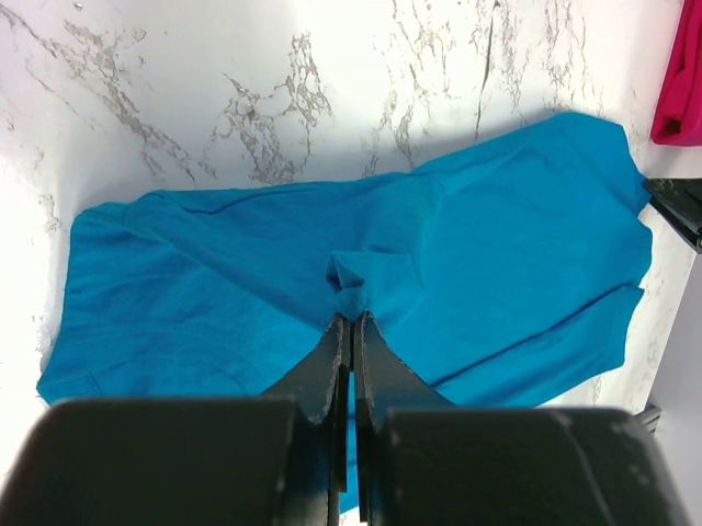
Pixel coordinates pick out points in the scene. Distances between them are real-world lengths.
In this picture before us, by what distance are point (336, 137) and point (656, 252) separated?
0.517 meters

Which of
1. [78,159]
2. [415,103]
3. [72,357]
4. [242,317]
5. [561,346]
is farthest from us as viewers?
[561,346]

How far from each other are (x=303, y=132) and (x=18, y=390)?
0.699 ft

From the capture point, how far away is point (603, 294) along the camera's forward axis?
499mm

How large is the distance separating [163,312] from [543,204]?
338 mm

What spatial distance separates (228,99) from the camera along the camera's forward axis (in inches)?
9.32

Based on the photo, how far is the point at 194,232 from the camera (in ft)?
0.785

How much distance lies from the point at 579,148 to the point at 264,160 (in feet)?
1.003

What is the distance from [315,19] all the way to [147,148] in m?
0.121

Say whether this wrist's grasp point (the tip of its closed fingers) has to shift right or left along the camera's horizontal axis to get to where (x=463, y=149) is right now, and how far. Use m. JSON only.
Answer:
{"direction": "right", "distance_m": 0.083}

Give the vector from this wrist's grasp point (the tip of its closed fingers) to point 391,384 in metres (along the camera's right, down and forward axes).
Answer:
(0.008, 0.004, -0.066)

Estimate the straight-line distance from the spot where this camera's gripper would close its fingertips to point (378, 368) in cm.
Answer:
5.8

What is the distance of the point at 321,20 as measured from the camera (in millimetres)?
250

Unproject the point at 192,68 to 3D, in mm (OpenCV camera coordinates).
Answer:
(-86, -103, 223)

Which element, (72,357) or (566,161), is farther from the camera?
(566,161)

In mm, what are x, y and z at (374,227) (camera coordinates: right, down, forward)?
(11, -24, 271)

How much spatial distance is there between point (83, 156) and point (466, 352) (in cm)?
33.1

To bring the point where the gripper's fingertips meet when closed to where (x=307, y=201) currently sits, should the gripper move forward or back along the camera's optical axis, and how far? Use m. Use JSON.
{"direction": "forward", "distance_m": 0.122}

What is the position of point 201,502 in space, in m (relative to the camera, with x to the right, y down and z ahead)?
(-0.011, 0.016, 0.029)

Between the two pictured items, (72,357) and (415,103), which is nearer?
(72,357)

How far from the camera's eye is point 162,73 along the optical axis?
0.711ft

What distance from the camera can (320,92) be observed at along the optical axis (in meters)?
0.263

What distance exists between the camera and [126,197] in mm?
225

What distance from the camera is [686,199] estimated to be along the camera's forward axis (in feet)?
1.473

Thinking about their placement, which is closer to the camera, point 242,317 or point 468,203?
point 242,317

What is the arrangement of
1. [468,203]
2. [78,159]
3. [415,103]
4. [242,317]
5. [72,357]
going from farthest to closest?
1. [468,203]
2. [415,103]
3. [242,317]
4. [72,357]
5. [78,159]

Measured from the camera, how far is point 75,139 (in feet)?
0.676
